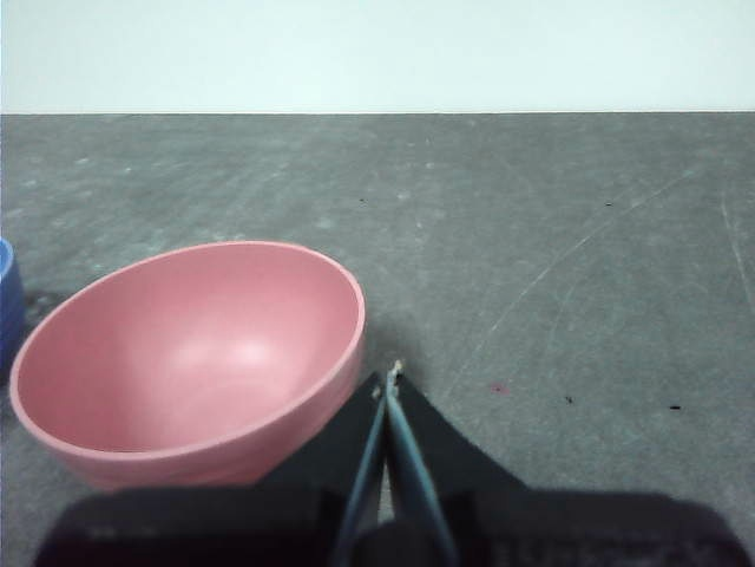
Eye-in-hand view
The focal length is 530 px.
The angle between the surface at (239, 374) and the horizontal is 29 degrees.
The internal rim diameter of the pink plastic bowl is 147 mm.
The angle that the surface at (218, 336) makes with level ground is 57 degrees.
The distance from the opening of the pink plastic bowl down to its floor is 72 mm.
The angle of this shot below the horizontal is 34 degrees.
